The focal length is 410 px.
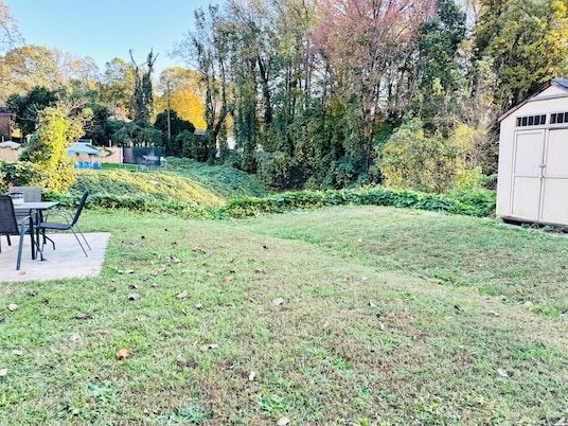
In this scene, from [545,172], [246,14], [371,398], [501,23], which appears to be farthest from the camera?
[246,14]

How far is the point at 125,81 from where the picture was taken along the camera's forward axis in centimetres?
3475

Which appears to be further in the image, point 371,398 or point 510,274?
point 510,274

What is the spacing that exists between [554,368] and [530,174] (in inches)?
209

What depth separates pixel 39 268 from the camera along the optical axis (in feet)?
13.7

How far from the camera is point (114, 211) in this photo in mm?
9144

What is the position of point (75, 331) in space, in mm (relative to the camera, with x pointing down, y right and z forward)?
(789, -1391, 2719)

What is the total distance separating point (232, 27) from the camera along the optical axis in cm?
2488

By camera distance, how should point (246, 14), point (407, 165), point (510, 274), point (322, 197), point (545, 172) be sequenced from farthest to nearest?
point (246, 14) > point (407, 165) > point (322, 197) > point (545, 172) > point (510, 274)

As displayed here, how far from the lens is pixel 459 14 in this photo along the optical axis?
1805cm

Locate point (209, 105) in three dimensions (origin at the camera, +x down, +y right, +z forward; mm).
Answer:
(-7265, -5063, 27989)

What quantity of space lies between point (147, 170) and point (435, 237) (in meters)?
15.9

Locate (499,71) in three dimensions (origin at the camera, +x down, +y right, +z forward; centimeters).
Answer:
(-535, 815, 1592)

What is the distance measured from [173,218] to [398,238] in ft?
16.1

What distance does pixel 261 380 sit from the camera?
2.23 m

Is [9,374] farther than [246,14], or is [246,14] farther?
[246,14]

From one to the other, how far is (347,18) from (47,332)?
59.6 feet

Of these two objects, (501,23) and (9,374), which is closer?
(9,374)

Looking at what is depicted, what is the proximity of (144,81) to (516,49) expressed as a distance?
23550mm

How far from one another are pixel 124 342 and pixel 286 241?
166 inches

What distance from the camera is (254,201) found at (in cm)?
1067

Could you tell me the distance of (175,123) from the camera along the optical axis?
2890 centimetres

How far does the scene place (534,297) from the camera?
4053 millimetres
